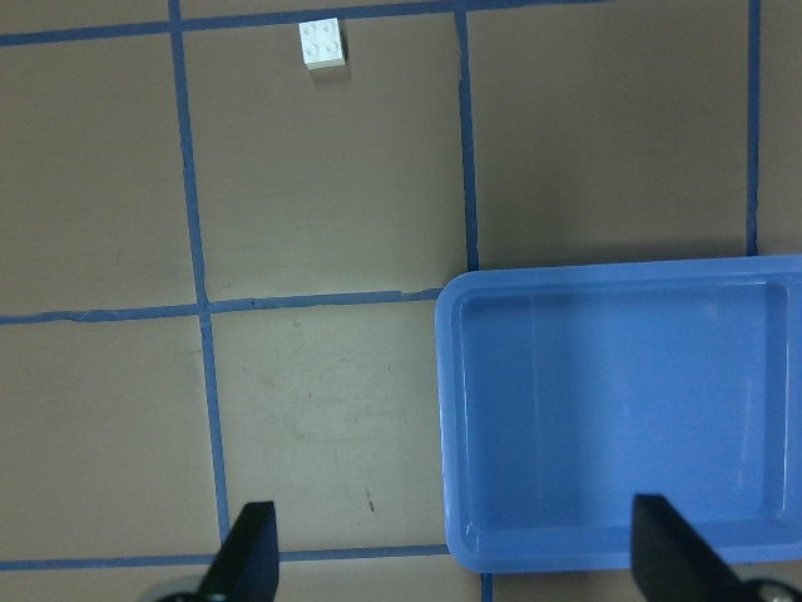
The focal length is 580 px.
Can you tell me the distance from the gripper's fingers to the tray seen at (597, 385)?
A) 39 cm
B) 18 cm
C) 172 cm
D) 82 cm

A

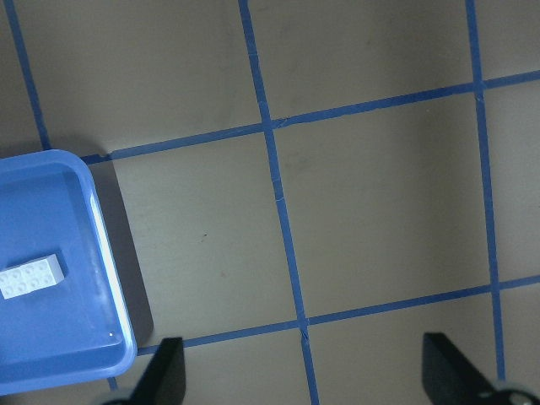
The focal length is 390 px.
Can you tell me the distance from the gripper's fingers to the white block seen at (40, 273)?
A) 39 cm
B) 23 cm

A

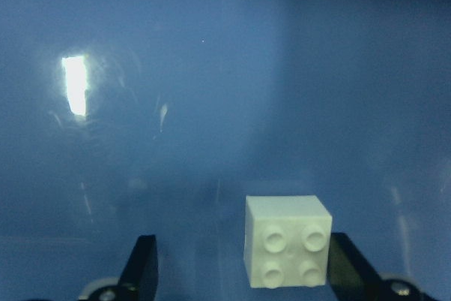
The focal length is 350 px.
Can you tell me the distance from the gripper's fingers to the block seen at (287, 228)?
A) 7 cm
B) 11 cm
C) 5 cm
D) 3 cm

D

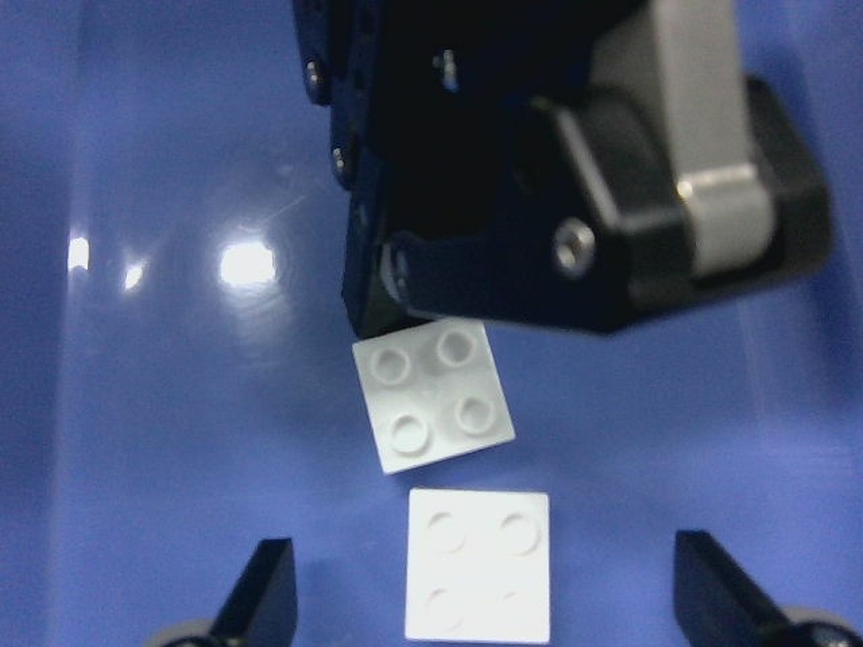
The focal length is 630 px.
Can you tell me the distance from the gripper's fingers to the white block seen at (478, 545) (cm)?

2 cm

